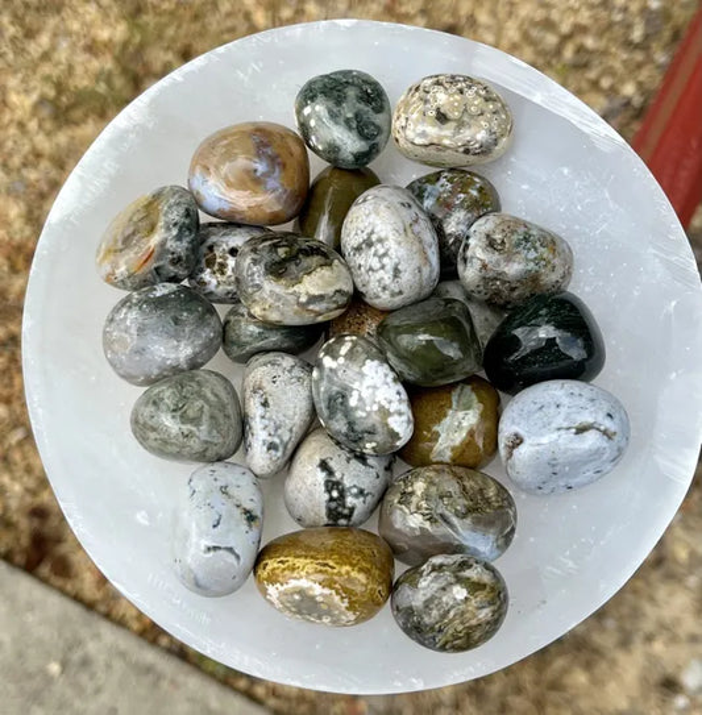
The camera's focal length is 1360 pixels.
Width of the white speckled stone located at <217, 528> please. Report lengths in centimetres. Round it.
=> It's about 2 cm across.
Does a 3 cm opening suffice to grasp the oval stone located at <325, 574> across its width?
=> yes
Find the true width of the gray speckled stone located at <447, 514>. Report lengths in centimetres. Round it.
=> I'd say 2 cm.
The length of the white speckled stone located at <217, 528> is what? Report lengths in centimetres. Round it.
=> around 3 cm
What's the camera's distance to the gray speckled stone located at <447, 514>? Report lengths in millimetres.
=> The gray speckled stone located at <447, 514> sits about 275 mm away.
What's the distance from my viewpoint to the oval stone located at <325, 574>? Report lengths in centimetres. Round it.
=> I'd say 27 cm.
